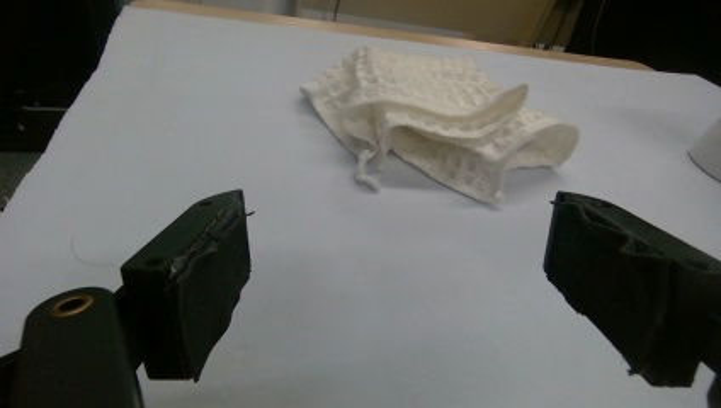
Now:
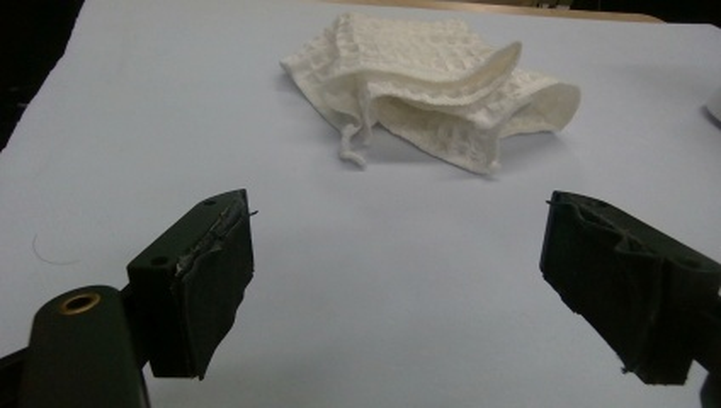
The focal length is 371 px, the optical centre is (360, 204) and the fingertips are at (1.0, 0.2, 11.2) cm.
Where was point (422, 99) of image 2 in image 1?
[435, 131]
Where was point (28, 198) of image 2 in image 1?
[66, 200]
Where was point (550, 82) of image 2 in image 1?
[552, 122]
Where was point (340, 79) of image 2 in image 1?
[360, 107]
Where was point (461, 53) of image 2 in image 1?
[471, 90]
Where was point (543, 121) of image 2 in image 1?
[543, 157]
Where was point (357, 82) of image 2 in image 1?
[375, 111]
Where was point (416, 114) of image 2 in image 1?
[426, 144]
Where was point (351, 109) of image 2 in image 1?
[367, 136]
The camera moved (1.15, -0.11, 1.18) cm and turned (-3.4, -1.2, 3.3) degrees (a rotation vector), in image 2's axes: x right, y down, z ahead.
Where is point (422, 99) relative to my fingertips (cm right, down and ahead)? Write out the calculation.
In image 1: (435, 131)
Lens distortion: small
Corrected for the turn = (435, 131) rotated by (3.4, 1.2, -3.3) degrees = (439, 103)
Shift in x = 439 − 422 = 17 px
Pixels from centre = 439 − 360 = 79 px
Depth = (focal length × move right − pixels from centre × move ahead) ÷ shift = (371 × 1.15 − 79 × 1.18) ÷ 17 = (426.65 − 93.22) ÷ 17 = 333.43 ÷ 17 = 19.6 cm
Right of the camera = (x − centre x) × depth ÷ focal length = (422 − 360) × 19.6 ÷ 371 = 3.3 cm
Down from the camera = (y − centre y) × depth ÷ focal length = (99 − 204) × 19.6 ÷ 371 = -5.5 cm
From the fingertips = (right, down, depth) − fingertips = (3.3, -5.5, 19.6) − (1.0, 0.2, 11.2) = (2.3, -5.7, 8.4) cm
Between the fingers? no
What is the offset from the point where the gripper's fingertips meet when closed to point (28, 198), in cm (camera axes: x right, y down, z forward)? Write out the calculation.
In image 1: (66, 200)
Lens distortion: small
Corrected for the turn = (66, 200) rotated by (3.4, 1.2, -3.3) degrees = (78, 195)
Shift in x = 78 − 28 = 50 px
Pixels from centre = 78 − 360 = -282 px
Depth = (focal length × move right − pixels from centre × move ahead) ÷ shift = (371 × 1.15 − (-282) × 1.18) ÷ 50 = (426.65 − (-332.76)) ÷ 50 = 759.41 ÷ 50 = 15.2 cm
Right of the camera ≈ -13.8 cm
Down from the camera ≈ -0.3 cm
From the fingertips = (right, down, depth) − fingertips = (-13.8, -0.3, 15.2) − (1.0, 0.2, 11.2) = (-14.8, -0.5, 4.0) cm
Between the fingers? no
